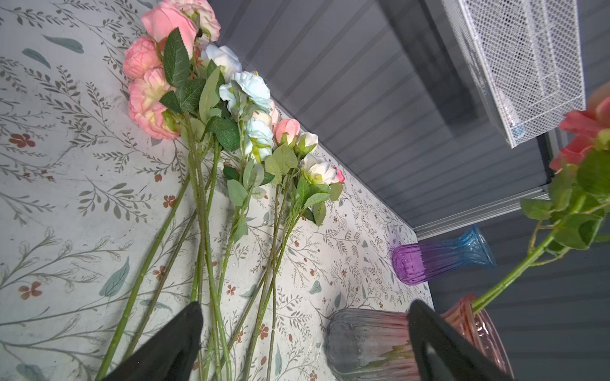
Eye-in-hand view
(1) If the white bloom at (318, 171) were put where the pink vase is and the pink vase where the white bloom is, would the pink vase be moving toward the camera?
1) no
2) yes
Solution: 1) no
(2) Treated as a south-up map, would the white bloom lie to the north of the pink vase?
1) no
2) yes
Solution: 1) no
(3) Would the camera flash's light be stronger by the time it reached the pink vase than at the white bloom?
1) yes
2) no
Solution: 1) yes
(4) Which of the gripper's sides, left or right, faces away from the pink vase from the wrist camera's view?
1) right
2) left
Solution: 2) left
